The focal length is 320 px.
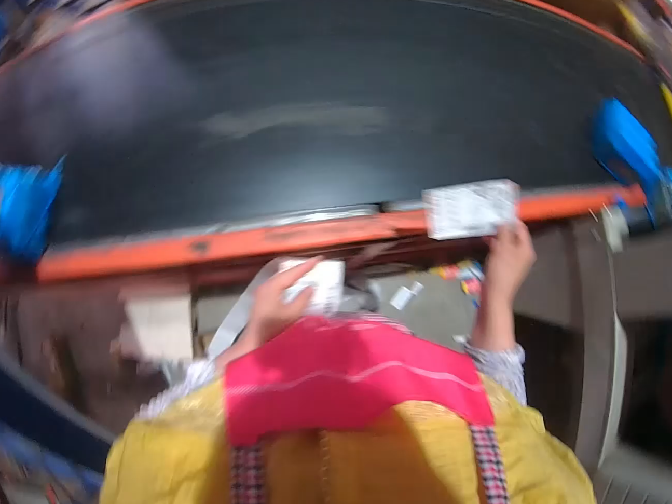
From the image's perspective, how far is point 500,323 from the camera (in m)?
0.39

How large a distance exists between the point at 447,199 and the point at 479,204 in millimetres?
48

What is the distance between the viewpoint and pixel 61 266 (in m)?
0.53

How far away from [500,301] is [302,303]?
264 millimetres

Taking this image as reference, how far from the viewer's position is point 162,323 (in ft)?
3.86

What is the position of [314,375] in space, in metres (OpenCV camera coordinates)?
(-0.018, 0.107, 0.262)

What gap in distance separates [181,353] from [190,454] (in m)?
1.17

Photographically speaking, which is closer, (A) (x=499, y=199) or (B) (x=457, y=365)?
(B) (x=457, y=365)

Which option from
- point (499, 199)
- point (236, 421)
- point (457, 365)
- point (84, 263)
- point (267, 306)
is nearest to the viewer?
point (236, 421)

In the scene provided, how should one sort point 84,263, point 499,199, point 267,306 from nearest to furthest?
point 267,306 → point 499,199 → point 84,263

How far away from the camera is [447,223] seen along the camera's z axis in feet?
1.45

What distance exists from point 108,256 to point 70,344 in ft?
4.50

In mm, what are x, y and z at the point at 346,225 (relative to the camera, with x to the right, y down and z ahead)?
(20, -50, 609)

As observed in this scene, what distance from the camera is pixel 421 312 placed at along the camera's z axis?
1.36 meters

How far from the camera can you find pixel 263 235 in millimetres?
589

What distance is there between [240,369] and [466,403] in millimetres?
206

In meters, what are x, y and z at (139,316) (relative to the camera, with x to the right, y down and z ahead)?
(-0.846, 0.294, 1.173)

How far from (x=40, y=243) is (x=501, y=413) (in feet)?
2.89

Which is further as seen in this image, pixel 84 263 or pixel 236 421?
pixel 84 263

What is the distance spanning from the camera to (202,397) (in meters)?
0.25

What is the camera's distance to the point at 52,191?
51.8cm

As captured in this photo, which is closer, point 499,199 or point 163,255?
point 499,199

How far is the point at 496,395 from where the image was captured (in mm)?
256
